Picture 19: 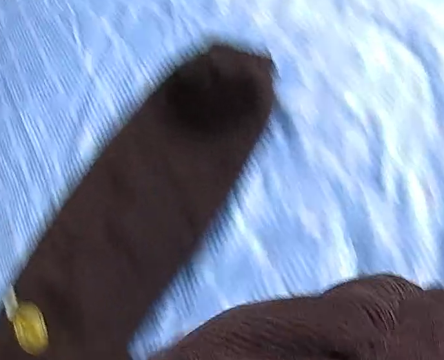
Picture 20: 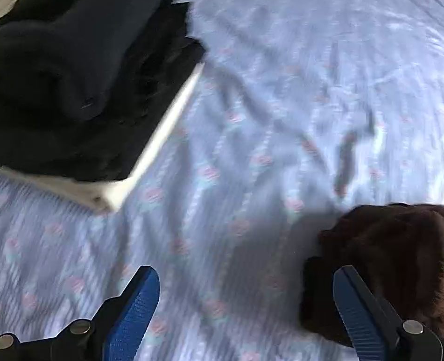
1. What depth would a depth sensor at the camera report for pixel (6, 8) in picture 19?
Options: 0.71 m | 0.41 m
0.71 m
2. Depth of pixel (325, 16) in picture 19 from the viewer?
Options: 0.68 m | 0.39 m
0.39 m
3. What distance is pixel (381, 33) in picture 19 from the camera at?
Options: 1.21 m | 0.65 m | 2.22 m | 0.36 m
0.36 m
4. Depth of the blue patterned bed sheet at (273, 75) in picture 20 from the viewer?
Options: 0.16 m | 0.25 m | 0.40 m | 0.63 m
0.40 m
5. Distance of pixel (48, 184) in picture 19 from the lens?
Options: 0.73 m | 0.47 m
0.47 m
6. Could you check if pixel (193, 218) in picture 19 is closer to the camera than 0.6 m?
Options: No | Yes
Yes
